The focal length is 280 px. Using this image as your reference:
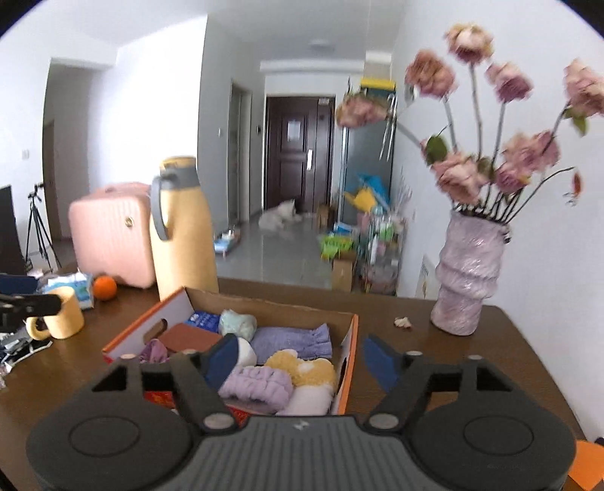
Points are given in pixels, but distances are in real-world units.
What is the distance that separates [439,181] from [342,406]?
302 millimetres

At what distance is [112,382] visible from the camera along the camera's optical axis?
0.073 metres

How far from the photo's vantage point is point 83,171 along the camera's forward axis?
108.91 inches

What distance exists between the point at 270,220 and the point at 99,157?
2623mm

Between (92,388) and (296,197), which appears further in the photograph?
(296,197)

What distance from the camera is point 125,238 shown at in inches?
22.31

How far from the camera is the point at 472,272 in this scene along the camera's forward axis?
447 mm

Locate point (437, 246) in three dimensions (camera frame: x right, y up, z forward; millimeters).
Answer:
(667, 124, 1277)

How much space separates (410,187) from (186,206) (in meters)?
1.848

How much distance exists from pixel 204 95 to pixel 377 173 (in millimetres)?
2039

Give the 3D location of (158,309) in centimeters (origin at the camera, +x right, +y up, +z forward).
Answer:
(-24.8, -6.6, 43.5)

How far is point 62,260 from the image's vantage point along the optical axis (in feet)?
8.415

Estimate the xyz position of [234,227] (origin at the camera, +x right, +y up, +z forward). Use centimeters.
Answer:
(-98.4, 62.6, 397.5)

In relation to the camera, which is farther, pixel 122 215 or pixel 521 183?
pixel 122 215

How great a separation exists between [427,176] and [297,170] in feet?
11.119

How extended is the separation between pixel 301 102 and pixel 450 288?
4645 mm

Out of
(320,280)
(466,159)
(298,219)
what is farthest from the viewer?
(298,219)

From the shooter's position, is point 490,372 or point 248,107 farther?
point 248,107

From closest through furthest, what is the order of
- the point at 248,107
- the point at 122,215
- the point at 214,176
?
the point at 122,215 < the point at 214,176 < the point at 248,107

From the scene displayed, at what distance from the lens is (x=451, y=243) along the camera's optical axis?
478mm

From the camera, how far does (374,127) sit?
8.626ft

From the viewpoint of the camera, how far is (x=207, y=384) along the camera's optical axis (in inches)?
3.11

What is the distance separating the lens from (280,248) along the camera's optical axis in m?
3.324
